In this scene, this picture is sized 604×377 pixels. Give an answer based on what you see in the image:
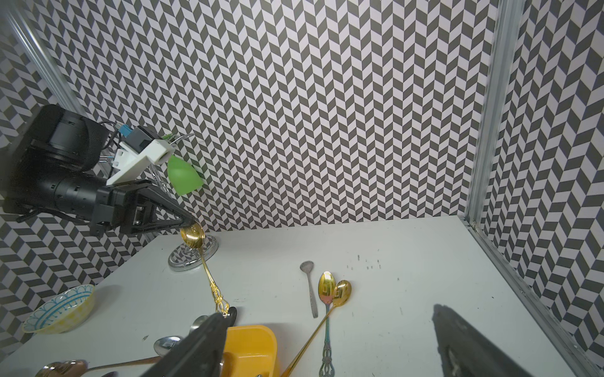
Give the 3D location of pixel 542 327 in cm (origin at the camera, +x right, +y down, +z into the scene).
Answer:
(40.2, 21.9, 37.7)

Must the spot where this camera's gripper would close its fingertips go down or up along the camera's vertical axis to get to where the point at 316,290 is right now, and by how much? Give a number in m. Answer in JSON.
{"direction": "down", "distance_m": 0.155}

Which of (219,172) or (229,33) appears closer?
(229,33)

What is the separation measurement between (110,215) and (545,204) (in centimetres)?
72.5

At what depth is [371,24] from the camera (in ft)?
1.59

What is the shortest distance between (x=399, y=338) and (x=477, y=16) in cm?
65.0

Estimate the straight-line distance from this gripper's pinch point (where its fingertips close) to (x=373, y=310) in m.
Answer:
0.40

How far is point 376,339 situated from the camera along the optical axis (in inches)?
15.37

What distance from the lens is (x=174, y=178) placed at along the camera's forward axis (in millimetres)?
647

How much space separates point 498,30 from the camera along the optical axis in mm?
463

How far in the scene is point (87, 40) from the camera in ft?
1.84

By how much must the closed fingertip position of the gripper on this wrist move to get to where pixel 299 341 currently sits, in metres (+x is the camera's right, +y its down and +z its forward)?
(-0.038, 0.207, 0.307)

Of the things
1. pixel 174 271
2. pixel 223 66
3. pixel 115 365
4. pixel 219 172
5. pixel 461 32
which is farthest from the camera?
pixel 219 172

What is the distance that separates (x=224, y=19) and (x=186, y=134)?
1.050 feet

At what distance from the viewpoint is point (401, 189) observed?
0.66 m

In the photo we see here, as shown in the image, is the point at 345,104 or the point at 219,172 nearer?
the point at 345,104

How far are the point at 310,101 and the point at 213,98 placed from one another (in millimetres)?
278

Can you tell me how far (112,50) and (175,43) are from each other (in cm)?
18.5

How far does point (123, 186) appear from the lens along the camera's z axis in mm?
305

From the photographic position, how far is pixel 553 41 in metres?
0.36

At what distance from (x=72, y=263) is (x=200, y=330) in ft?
3.17

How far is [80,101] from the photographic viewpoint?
0.64 m

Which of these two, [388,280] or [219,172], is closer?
[388,280]

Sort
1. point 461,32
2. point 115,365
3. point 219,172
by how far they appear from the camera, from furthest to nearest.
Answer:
point 219,172 > point 461,32 > point 115,365

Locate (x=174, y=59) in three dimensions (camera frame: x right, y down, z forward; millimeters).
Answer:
(-382, -342, 558)

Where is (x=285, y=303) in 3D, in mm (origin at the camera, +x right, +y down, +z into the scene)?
(-75, 224, 478)

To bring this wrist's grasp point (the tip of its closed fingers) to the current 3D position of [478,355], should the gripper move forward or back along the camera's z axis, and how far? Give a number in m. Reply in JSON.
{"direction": "back", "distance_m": 0.027}
